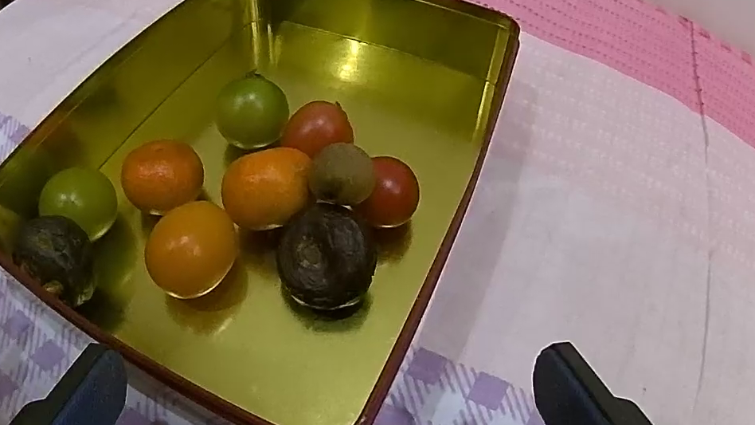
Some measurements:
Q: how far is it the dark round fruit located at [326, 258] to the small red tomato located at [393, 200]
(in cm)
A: 4.0cm
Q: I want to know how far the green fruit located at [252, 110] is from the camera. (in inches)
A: 8.8in
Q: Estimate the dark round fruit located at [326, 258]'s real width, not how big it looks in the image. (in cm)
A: 3.7cm
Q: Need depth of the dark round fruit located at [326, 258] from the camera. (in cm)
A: 17.7cm
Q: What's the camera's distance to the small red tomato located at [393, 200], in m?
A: 0.198m
